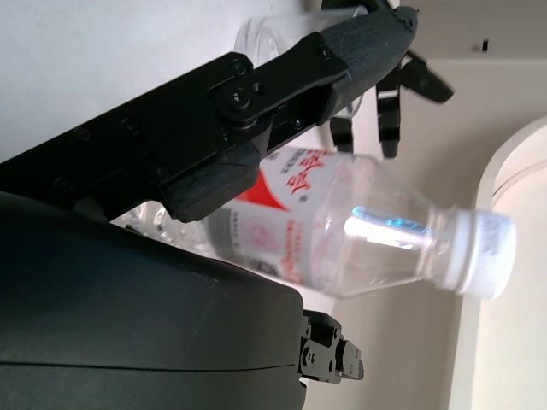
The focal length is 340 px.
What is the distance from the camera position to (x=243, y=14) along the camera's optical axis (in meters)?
0.226

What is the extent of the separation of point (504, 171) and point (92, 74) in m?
1.206

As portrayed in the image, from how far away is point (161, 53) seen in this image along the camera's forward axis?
173 millimetres

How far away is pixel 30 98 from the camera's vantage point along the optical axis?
0.121 meters

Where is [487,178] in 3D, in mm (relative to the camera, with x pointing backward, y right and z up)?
(-987, 613, 80)

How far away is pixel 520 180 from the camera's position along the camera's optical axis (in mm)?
1115

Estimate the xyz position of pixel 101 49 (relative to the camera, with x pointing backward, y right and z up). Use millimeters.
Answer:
(-142, -77, 67)

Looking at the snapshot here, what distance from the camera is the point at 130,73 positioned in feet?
0.520

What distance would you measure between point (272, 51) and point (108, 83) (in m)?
0.129

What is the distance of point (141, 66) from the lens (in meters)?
0.163

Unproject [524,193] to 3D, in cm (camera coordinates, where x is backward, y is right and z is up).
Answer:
(-109.5, 80.2, 4.1)

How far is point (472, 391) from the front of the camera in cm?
78.8

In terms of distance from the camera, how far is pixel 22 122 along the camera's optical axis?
0.121 m

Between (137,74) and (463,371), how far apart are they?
0.948 m

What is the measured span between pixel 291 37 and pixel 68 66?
14.8 cm

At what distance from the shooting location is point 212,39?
0.207 metres
